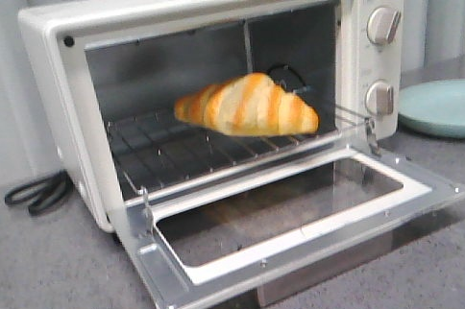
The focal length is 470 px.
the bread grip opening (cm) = 6.0
